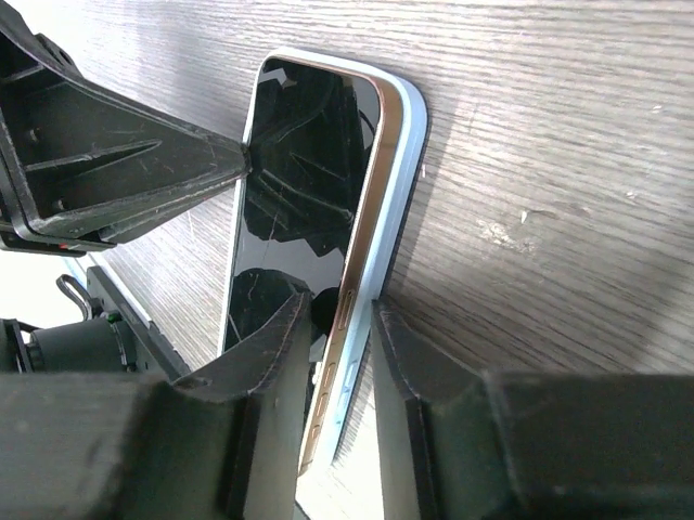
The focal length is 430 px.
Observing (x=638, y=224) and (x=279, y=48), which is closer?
(x=638, y=224)

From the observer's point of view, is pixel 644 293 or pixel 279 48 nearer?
pixel 644 293

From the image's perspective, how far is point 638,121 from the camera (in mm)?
91

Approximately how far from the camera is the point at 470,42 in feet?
0.379

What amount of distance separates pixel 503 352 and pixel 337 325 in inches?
2.23

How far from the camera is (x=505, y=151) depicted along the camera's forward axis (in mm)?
113

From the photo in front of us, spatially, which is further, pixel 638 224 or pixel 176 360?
pixel 176 360

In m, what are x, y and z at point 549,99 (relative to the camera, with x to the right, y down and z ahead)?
(0.049, -0.039, 0.103)

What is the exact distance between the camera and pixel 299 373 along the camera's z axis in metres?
0.112

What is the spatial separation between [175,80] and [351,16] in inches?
5.63

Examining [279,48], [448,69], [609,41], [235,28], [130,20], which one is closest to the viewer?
[609,41]

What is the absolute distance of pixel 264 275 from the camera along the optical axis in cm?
17.8

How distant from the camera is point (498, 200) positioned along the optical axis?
0.116m

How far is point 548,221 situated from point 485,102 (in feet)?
0.120

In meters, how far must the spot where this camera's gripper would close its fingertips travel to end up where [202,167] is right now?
0.080

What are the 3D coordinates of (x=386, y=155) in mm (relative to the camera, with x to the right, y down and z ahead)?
(11, -30, 124)

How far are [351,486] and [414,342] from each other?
11.0 cm

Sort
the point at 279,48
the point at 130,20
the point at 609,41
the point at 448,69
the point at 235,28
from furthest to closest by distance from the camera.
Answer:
the point at 130,20, the point at 235,28, the point at 279,48, the point at 448,69, the point at 609,41

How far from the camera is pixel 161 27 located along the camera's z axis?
0.809ft

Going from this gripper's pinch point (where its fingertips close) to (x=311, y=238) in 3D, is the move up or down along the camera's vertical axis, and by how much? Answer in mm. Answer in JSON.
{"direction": "up", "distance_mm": 25}

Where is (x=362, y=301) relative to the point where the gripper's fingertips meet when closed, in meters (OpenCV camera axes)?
(0.008, -0.003, -0.003)

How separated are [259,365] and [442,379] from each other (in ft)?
0.117

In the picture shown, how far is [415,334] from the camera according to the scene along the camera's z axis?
106 millimetres

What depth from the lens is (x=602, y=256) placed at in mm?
99

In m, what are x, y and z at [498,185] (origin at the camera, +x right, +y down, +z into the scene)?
(0.041, -0.020, 0.115)

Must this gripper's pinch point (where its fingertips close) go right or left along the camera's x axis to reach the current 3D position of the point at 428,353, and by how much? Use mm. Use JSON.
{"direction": "right", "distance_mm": 20}

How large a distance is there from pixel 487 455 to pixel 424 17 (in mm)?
125
